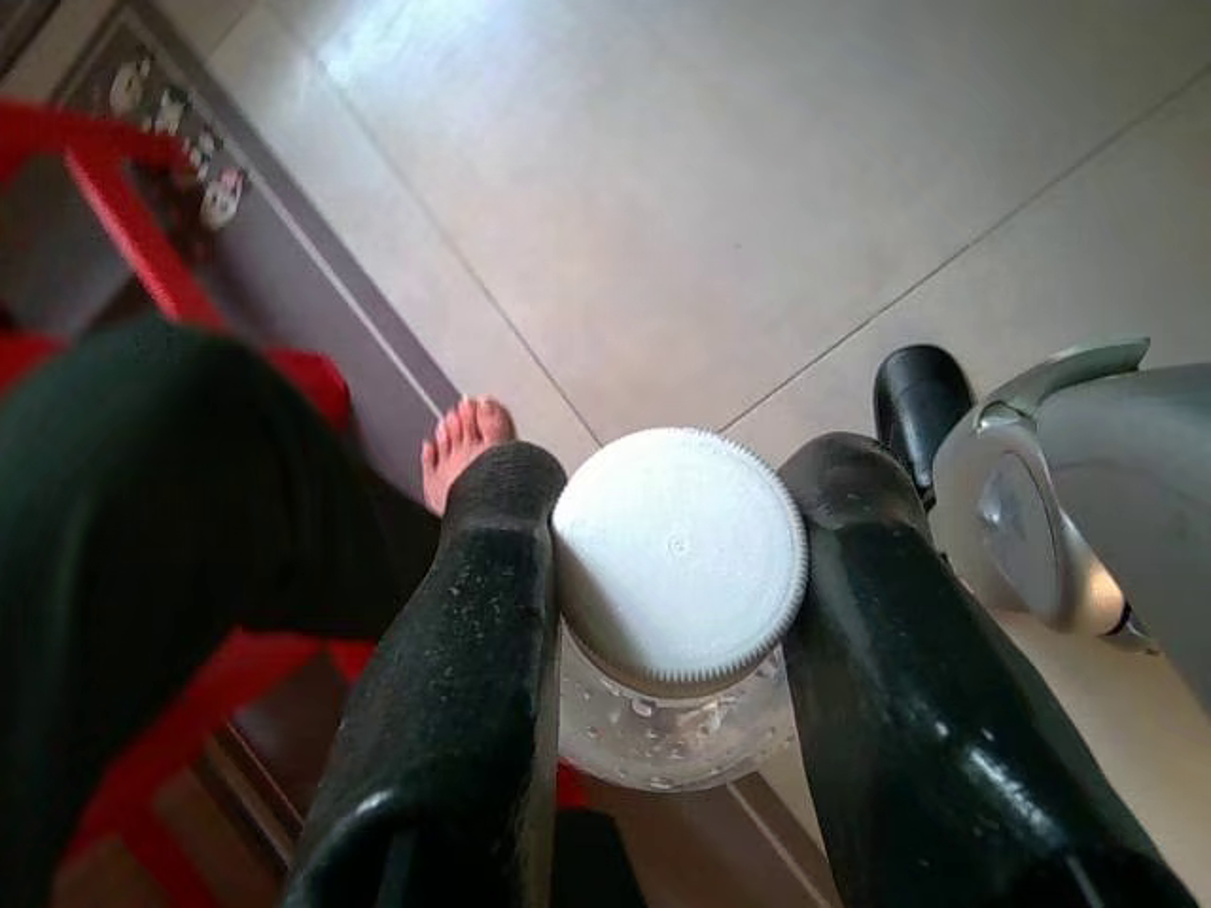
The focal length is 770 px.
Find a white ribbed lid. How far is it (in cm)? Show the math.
Pixel: (678, 530)
Edge pixels: (672, 430), (691, 694)
Apparent span = √((691 − 672)² + (694 − 430)²) = 265 px
Real span ≈ 2.9 cm
Depth = focal length × real span ÷ apparent span = 770 × 2.9 ÷ 265 = 8.4 cm
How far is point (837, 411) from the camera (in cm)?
62.8
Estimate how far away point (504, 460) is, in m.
0.095
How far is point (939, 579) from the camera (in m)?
0.069
